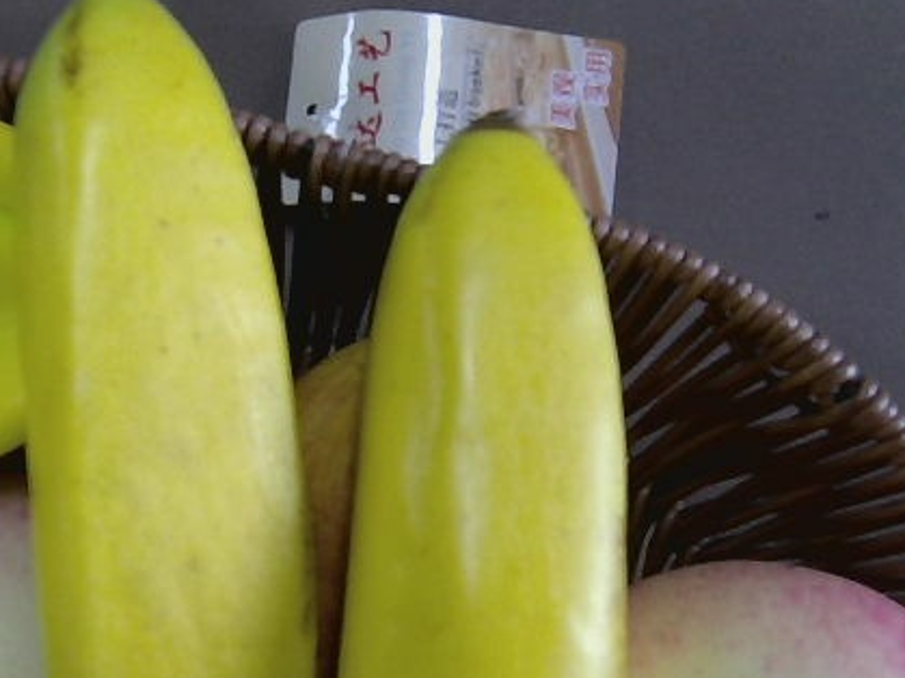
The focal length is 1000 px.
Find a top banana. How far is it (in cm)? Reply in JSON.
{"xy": [167, 476], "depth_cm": 12.4}
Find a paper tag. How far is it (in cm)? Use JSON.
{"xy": [387, 78], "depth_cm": 21.4}
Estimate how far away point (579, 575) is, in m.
0.124
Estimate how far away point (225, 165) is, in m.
0.133
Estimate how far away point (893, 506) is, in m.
0.182
